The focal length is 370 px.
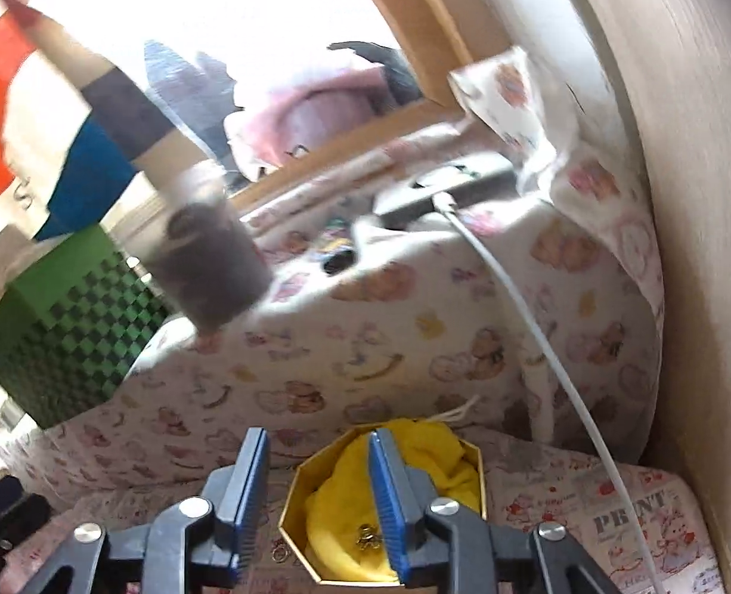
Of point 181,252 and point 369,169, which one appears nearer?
point 181,252

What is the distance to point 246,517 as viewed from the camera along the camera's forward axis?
6.8 centimetres

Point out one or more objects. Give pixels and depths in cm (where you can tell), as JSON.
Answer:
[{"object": "octagonal gold-walled box", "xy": [298, 514], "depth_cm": 19.4}, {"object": "white cable", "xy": [548, 347]}]

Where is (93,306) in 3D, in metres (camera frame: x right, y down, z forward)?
(-0.235, 0.001, 0.254)

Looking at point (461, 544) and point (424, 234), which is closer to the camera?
point (461, 544)

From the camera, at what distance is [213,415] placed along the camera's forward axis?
0.879ft

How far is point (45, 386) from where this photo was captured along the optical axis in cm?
23.2

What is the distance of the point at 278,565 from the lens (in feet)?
0.673

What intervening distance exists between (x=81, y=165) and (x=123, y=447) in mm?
290

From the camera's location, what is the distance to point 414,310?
0.210m

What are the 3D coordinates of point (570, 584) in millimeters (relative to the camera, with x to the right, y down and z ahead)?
(46, 56, 49)

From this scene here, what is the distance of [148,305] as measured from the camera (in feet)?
1.064

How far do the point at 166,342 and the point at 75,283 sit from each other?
10.2cm

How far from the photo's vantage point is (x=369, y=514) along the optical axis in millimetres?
200

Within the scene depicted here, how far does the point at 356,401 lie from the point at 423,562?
0.196 m

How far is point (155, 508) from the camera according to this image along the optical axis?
0.299 m

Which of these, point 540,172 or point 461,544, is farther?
point 540,172

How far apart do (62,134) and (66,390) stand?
22.1 cm
